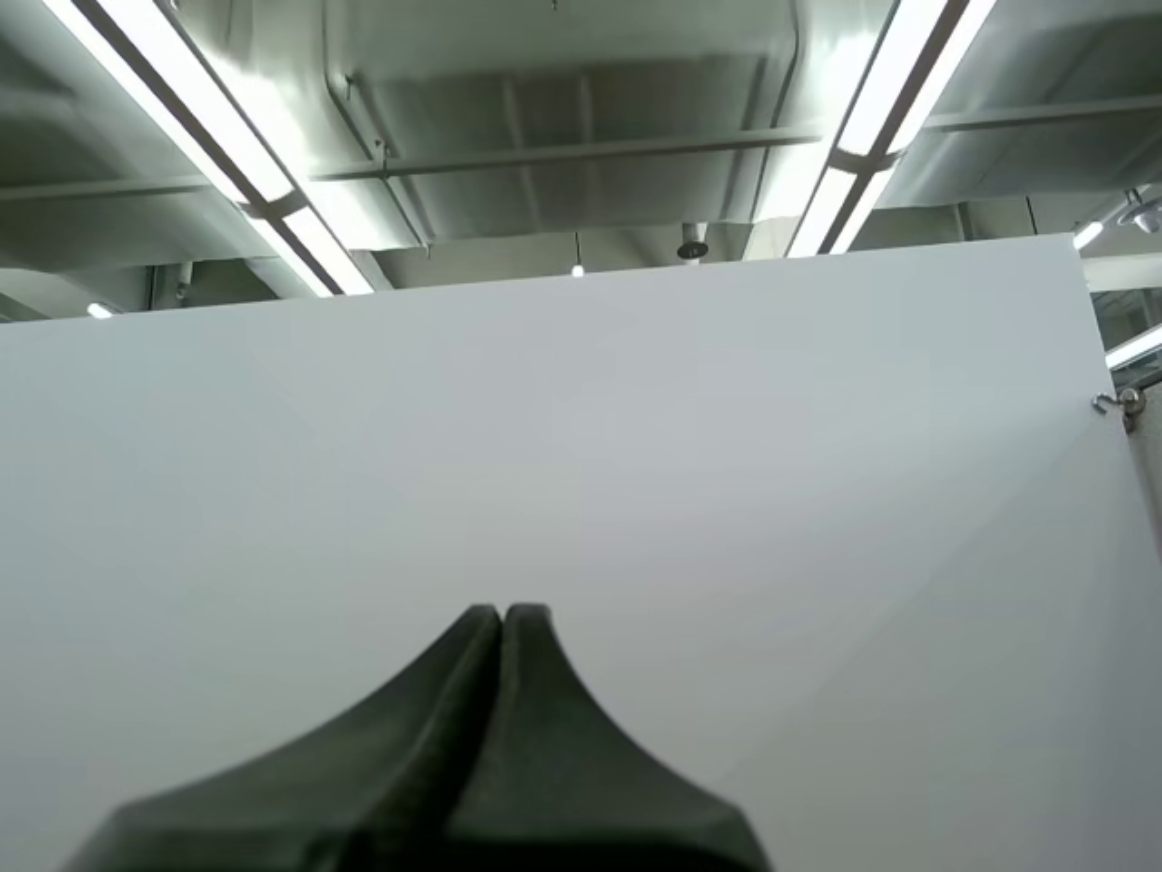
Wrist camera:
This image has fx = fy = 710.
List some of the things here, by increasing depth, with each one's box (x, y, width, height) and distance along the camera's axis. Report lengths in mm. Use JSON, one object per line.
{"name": "metal hook", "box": [1091, 387, 55, 45], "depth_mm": 567}
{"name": "fluorescent ceiling light", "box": [96, 0, 196, 202], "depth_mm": 1688}
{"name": "fluorescent ceiling light", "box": [837, 0, 158, 156], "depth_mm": 1762}
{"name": "fluorescent ceiling light", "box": [44, 0, 201, 203], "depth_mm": 2075}
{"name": "fluorescent ceiling light", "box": [786, 167, 71, 91], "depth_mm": 2313}
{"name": "fluorescent ceiling light", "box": [830, 165, 67, 89], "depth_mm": 2319}
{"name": "fluorescent ceiling light", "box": [283, 207, 91, 89], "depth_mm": 2372}
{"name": "fluorescent ceiling light", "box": [247, 216, 87, 82], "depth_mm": 2381}

